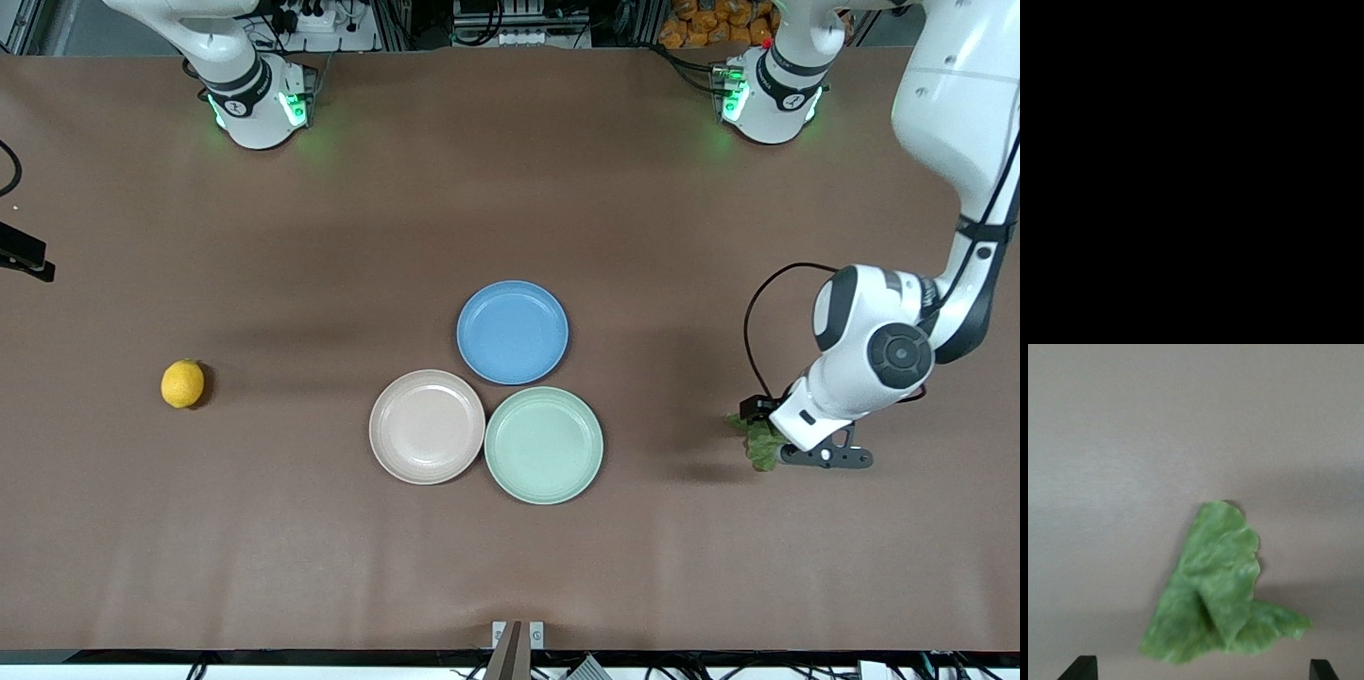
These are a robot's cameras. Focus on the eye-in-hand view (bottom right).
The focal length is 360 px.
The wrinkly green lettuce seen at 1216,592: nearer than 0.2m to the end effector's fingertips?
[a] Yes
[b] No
[a] Yes
